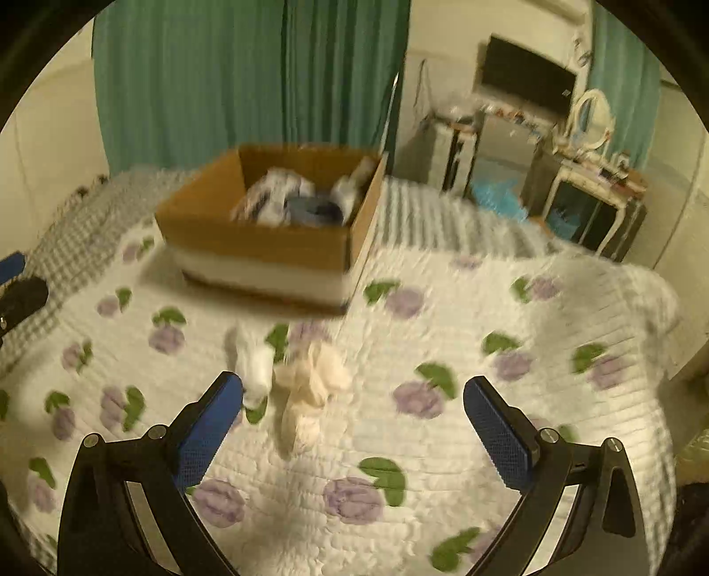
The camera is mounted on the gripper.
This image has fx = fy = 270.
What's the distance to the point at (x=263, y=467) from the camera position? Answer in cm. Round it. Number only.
18
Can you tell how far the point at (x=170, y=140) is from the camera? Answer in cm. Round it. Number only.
87
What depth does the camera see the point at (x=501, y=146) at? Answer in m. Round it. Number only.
1.32
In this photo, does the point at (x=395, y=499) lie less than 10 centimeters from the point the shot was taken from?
No
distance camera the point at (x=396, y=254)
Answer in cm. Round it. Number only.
36
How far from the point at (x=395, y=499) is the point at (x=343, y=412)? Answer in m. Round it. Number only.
0.09
